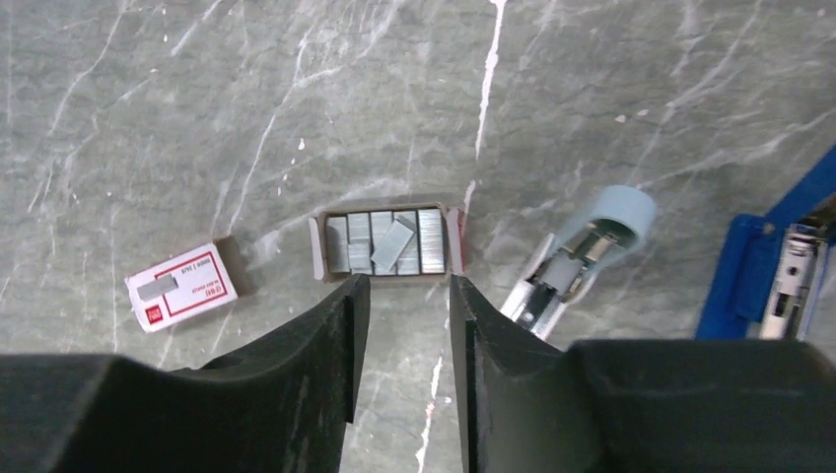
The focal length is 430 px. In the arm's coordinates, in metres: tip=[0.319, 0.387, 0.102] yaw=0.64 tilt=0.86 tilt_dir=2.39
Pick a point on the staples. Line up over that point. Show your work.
Staples: pixel (386, 242)
Where the gripper would land: (447, 264)
Gap right in the picture ≈ -0.032 m
Gap up in the picture ≈ 0.012 m
Picture right, in the arm's axes = (cos(yaw), sin(yaw)) = (cos(0.64), sin(0.64)) = (0.802, 0.597)
Picture up, in the arm's axes = (-sin(yaw), cos(yaw)) = (-0.597, 0.802)
Move = gap right * picture right + gap up * picture up = -0.032 * (0.802, 0.597) + 0.012 * (-0.597, 0.802) = (-0.033, -0.009) m
New position = tip + move = (0.319, 0.387) + (-0.033, -0.009) = (0.286, 0.378) m
Length of the move = sqrt((-0.033)^2 + (-0.009)^2) = 0.034 m
Lined up to begin with (within 0.02 m)? 0.034 >= 0.02, so no
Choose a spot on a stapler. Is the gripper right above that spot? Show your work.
Stapler: pixel (764, 271)
Where the gripper would land: (447, 264)
Gap right in the picture ≈ 0.144 m
Gap up in the picture ≈ 0.000 m
Picture right, in the arm's axes = (cos(yaw), sin(yaw)) = (cos(0.64), sin(0.64)) = (0.802, 0.597)
Picture up, in the arm's axes = (-sin(yaw), cos(yaw)) = (-0.597, 0.802)
Move = gap right * picture right + gap up * picture up = 0.144 * (0.802, 0.597) + 0.000 * (-0.597, 0.802) = (0.115, 0.086) m
New position = tip + move = (0.319, 0.387) + (0.115, 0.086) = (0.434, 0.473) m
Length of the move = sqrt(0.115^2 + 0.086^2) = 0.144 m
Lined up (within 0.02 m)? 0.144 >= 0.02, so no
